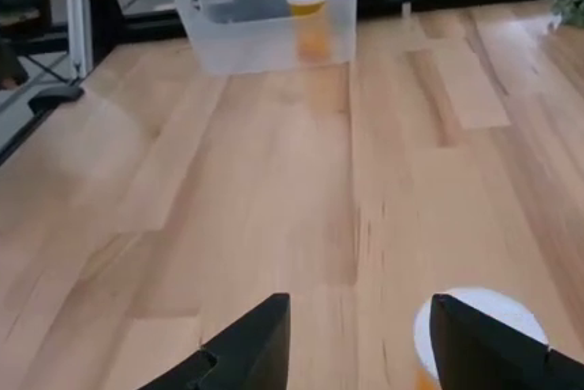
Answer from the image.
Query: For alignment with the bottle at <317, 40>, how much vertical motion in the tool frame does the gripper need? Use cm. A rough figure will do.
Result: I'd say 9 cm up.
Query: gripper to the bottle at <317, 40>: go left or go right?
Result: Left, that's it.
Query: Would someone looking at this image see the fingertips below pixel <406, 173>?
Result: Yes.
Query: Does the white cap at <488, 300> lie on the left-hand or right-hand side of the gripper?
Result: Right, judging by the image.
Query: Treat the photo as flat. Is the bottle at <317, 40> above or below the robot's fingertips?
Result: In the photo, the bottle at <317, 40> is above the robot's fingertips.
